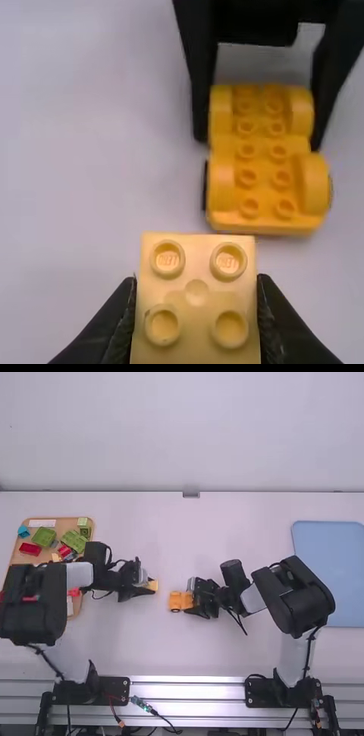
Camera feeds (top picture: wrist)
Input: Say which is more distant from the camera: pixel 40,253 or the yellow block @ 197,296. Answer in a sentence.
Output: In this photo, of pixel 40,253 and the yellow block @ 197,296, the more distant one is pixel 40,253.
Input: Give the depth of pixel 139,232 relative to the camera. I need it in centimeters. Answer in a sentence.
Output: The distance between the lens and pixel 139,232 is 17.2 cm.
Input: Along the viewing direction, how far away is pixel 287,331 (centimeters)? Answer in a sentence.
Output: The camera is separated from pixel 287,331 by 6.3 cm.
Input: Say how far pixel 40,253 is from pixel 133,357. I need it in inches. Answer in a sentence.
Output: Pixel 133,357 lies at a distance from pixel 40,253 of about 4.2 in.
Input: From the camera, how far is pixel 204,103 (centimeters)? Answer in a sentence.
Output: The distance from the camera to pixel 204,103 is 17.8 cm.
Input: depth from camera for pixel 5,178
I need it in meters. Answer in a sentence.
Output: The estimated depth of pixel 5,178 from the camera is 0.195 m.
